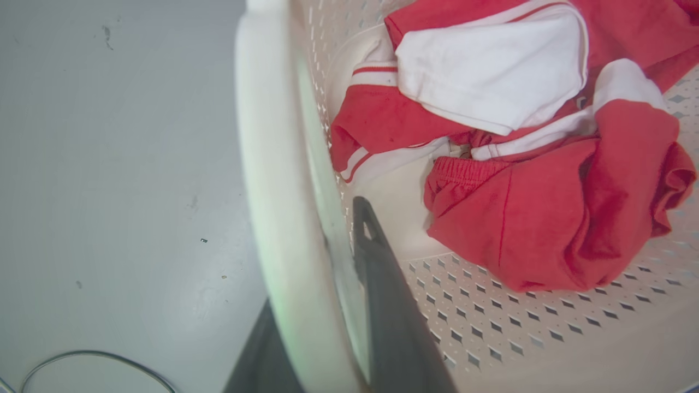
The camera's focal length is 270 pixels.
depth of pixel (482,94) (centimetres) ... 17.3
